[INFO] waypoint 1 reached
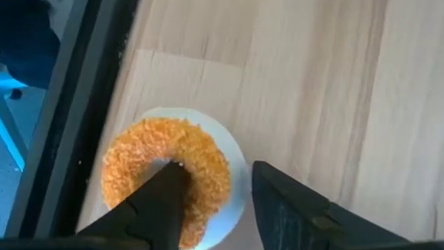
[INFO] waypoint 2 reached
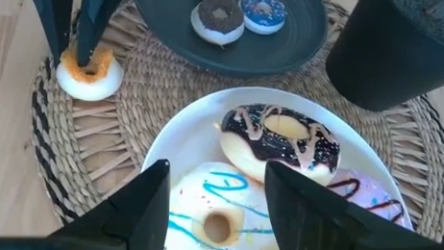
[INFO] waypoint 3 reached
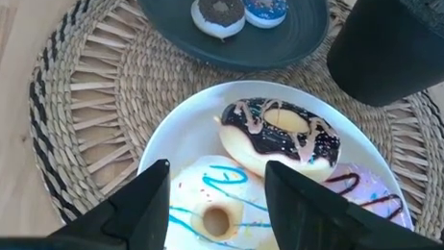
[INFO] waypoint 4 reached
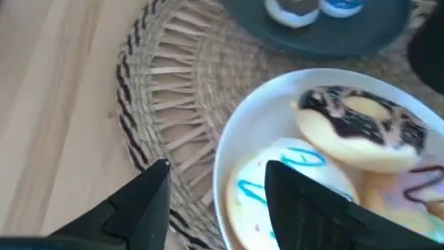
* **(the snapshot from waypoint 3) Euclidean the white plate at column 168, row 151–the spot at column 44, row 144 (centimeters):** 8.6
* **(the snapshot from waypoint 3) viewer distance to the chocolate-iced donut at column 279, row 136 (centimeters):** 19.1
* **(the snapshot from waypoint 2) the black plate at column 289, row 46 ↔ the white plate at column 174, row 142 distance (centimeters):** 15.8
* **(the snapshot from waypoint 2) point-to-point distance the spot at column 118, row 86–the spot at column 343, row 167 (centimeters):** 19.1
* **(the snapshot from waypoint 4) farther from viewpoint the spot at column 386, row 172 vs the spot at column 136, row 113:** spot at column 136, row 113
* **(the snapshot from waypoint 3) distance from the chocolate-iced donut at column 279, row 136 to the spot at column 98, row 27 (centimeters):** 18.7
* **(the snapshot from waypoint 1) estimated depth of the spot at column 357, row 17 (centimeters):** 12.0
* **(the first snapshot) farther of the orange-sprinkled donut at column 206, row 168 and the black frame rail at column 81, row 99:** black frame rail
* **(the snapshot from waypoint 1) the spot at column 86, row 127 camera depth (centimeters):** 12.4
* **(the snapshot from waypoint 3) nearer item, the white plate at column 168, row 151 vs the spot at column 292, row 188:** spot at column 292, row 188
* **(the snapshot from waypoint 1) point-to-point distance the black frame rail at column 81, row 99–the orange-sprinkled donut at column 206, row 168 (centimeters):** 6.4
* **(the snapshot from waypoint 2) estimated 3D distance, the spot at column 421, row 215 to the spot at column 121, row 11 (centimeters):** 32.0
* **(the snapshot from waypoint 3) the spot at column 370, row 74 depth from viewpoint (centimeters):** 28.5
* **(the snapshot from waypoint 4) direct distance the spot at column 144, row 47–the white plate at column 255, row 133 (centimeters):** 12.1
